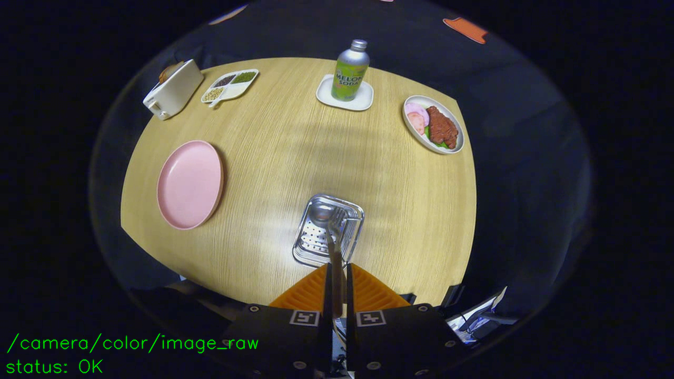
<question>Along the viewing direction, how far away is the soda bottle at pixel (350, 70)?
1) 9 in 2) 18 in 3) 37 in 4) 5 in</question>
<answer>1)</answer>
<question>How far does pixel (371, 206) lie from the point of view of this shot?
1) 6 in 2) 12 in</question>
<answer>2)</answer>
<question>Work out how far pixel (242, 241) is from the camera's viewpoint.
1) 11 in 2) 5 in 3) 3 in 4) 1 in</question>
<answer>1)</answer>
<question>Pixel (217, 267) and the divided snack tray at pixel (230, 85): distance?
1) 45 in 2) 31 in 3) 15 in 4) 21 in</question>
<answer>4)</answer>
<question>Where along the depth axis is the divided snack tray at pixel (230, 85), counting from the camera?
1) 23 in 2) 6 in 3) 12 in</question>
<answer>3)</answer>
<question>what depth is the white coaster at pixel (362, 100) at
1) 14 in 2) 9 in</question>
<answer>1)</answer>
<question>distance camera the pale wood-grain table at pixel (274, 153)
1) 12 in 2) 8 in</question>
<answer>1)</answer>
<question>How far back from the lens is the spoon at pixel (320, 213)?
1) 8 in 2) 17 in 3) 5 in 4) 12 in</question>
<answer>4)</answer>
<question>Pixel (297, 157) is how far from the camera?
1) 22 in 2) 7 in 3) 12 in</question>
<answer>3)</answer>
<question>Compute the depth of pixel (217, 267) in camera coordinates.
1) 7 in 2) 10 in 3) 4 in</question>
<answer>2)</answer>
